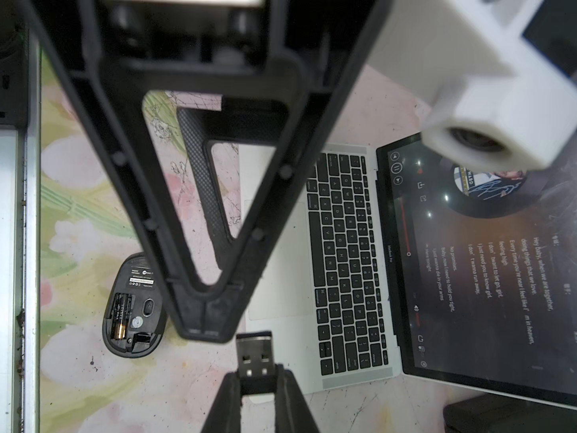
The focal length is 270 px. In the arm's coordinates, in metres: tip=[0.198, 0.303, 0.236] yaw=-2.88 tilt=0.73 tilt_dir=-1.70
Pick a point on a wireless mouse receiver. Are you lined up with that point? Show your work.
Wireless mouse receiver: pixel (252, 351)
Going straight down, the gripper lands at: (257, 385)
Gap right in the image ≈ -0.004 m
Gap up in the image ≈ 0.011 m
Image right, in the arm's axes = (cos(yaw), sin(yaw)) = (cos(-2.88), sin(-2.88)) = (-0.966, -0.259)
Image up, in the arm's axes = (-sin(yaw), cos(yaw)) = (0.259, -0.966)
Move = gap right · image right + gap up · image up = -0.004 · (-0.966, -0.259) + 0.011 · (0.259, -0.966) = (0.007, -0.010) m
Target = tip + move = (0.198, 0.303) + (0.007, -0.010) = (0.205, 0.293) m
Distance to move = √(0.007² + (-0.010)²) = 0.012 m
Lined up (within 0.02 m)? 0.012 < 0.02, so yes
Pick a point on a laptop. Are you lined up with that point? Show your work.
Laptop: pixel (344, 256)
Going straight down, the gripper lands at: (257, 385)
Gap right in the image ≈ 0.196 m
Gap up in the image ≈ 0.074 m
Image right, in the arm's axes = (cos(yaw), sin(yaw)) = (cos(-2.88), sin(-2.88)) = (-0.966, -0.259)
Image up, in the arm's axes = (-sin(yaw), cos(yaw)) = (0.259, -0.966)
Move = gap right · image right + gap up · image up = 0.196 · (-0.966, -0.259) + 0.074 · (0.259, -0.966) = (-0.170, -0.122) m
Target = tip + move = (0.198, 0.303) + (-0.170, -0.122) = (0.028, 0.181) m
Distance to move = √((-0.170)² + (-0.122)²) = 0.209 m
Lined up (within 0.02 m)? 0.209 ≥ 0.02, so no
